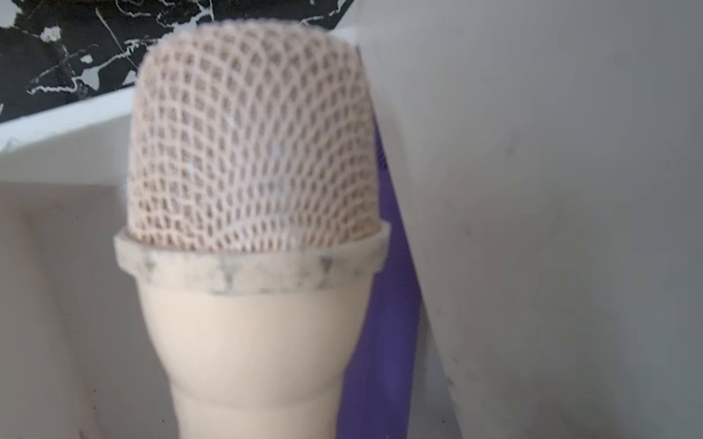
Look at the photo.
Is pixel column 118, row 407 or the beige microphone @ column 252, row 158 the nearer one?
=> beige microphone @ column 252, row 158
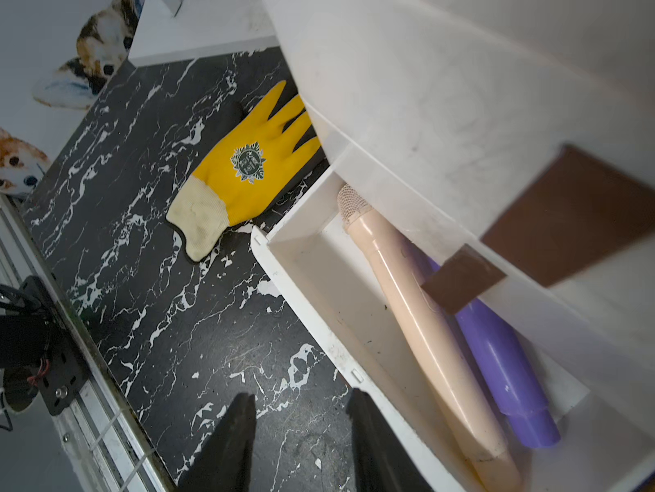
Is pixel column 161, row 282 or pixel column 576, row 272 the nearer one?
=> pixel column 576, row 272
